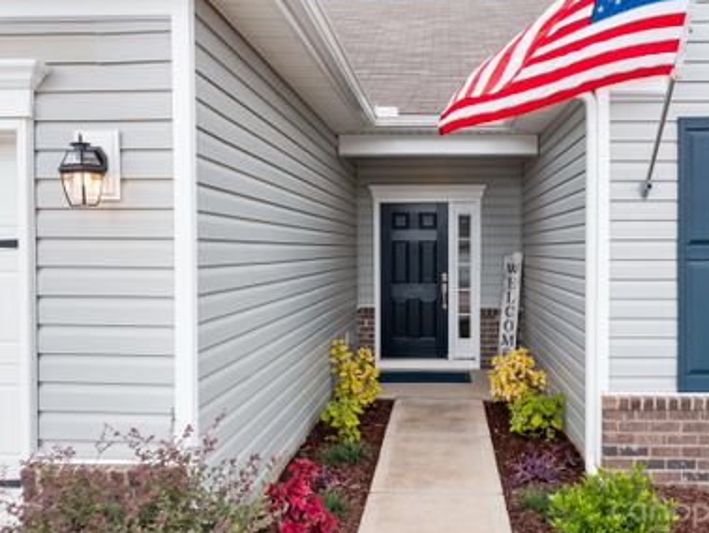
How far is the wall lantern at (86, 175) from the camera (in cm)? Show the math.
Endpoints: (80, 133), (80, 207)
Physical span ≈ 30.5 cm
Span in the image = 207 - 133 = 74 px
Focal length ≈ 640 px
Distance = focal length · physical span / span in the image = 640 · 30.5 / 74 = 263.8 cm
